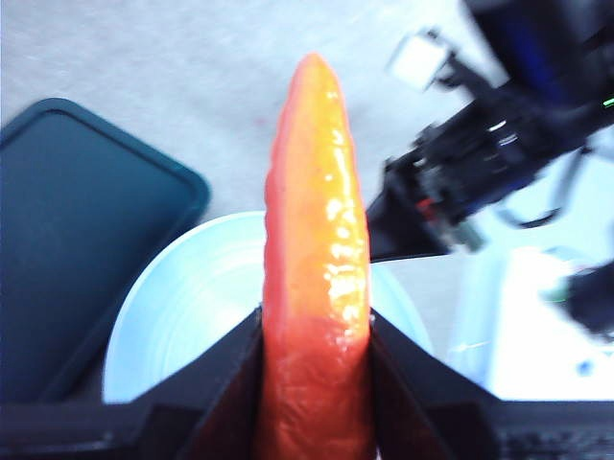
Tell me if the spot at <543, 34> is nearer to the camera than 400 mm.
yes
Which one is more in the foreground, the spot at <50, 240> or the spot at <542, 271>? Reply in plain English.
Of the spot at <50, 240> and the spot at <542, 271>, the one in front from the camera's view is the spot at <50, 240>.
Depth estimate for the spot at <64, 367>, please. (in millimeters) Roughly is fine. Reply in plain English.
As far as I can tell, the spot at <64, 367> is 277 mm from the camera.
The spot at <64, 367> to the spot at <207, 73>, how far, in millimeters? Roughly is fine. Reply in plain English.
As the crow flies, the spot at <64, 367> to the spot at <207, 73> is 293 mm.
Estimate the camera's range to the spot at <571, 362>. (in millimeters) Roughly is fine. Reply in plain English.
In this image, the depth of the spot at <571, 362> is roughly 400 mm.
